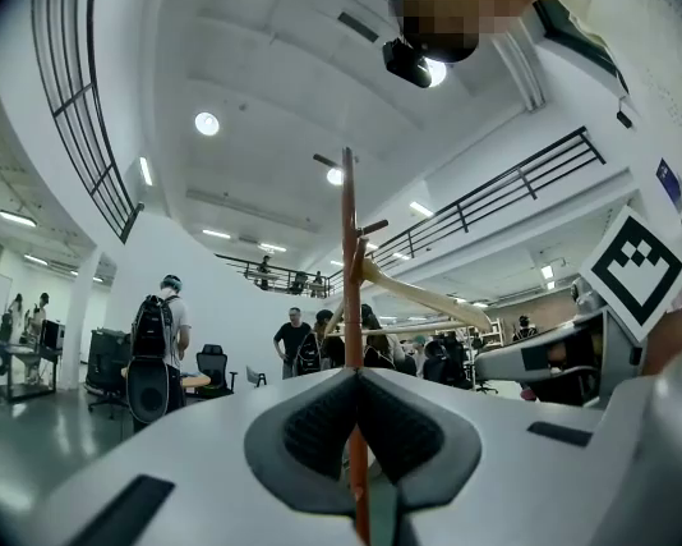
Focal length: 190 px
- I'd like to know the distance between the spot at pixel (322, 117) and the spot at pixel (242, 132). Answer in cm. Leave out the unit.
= 210.3
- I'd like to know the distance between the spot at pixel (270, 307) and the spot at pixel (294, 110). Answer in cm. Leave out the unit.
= 498.0
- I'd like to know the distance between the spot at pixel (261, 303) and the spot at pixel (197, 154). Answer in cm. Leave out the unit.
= 465.4
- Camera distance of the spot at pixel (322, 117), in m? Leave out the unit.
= 3.958
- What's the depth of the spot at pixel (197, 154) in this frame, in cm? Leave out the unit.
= 432.2
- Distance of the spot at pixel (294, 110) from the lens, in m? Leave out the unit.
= 3.768
